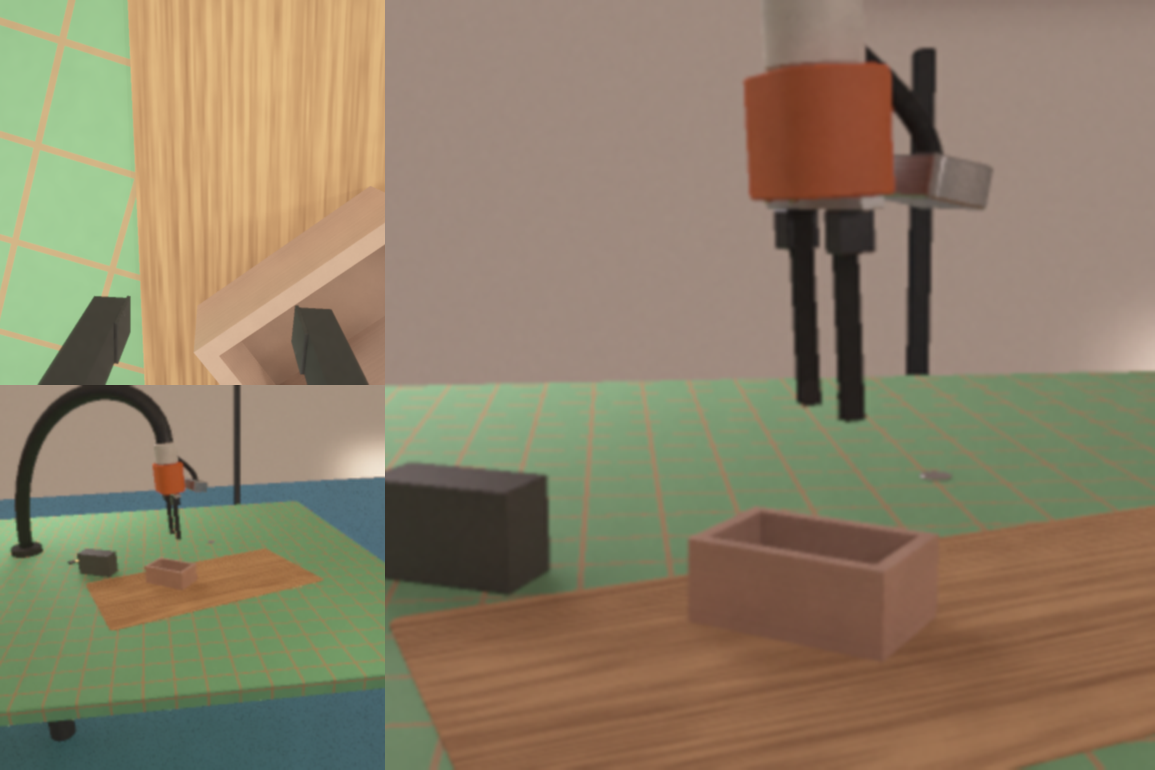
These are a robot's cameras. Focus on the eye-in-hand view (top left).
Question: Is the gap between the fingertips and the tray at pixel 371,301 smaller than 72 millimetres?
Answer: Nope.

